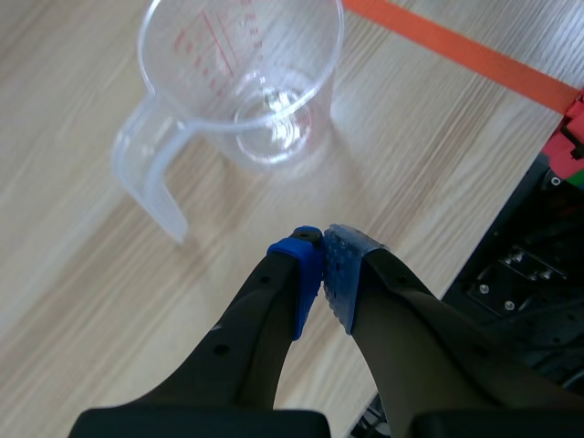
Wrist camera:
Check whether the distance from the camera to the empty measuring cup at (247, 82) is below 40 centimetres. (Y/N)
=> Y
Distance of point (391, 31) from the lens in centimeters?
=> The depth is 24.6 centimetres.
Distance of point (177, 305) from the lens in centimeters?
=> Looks like 22.0 centimetres.
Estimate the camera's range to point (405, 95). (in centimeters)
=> I'd say 23.3 centimetres.
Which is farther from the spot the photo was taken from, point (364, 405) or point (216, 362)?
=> Point (364, 405) is deeper.
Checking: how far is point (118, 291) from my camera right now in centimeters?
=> Close to 22.8 centimetres.
